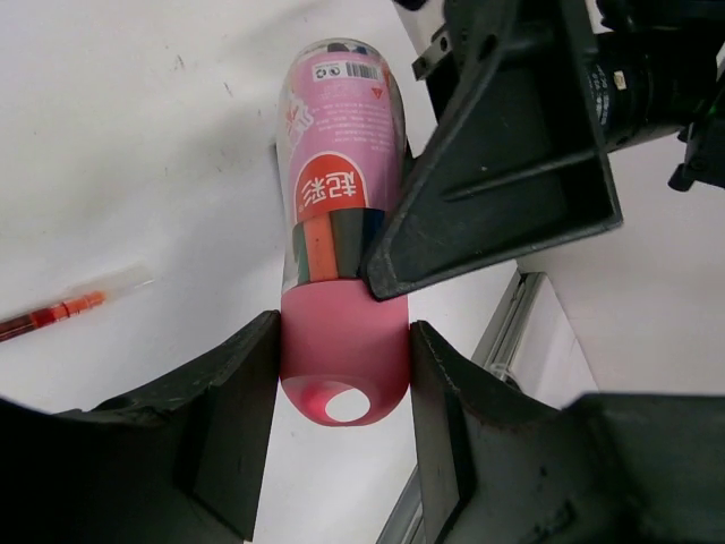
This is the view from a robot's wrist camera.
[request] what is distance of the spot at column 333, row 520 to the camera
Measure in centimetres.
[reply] 35.7
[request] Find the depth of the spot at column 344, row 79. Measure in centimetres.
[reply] 15.4
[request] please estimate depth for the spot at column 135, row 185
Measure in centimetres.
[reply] 27.9
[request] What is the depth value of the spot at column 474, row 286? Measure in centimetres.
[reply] 54.7
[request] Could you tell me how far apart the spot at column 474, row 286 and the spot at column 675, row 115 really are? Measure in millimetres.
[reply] 358
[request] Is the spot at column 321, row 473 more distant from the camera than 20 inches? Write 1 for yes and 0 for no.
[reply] 0
